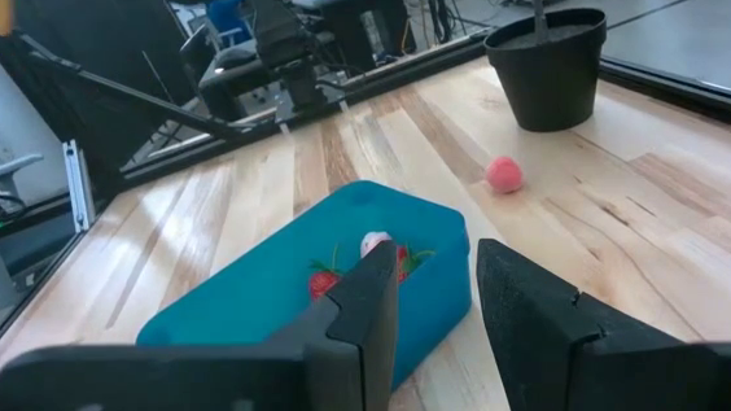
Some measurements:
> Should the robot move its gripper left or right to get away from the pink ball?
left
> From what you can see on screen, is the plant pot @ <547, 70> up or down from the pink ball?
up
> What direction should the gripper shift laterally to get closer to the plant pot @ <547, 70>?
right
> Would moving the gripper ahead by 600 mm leave its fingertips short of the pink ball?
no
> Will moving the gripper forward by 600 mm overshoot the plant pot @ <547, 70> at the fingertips?
yes
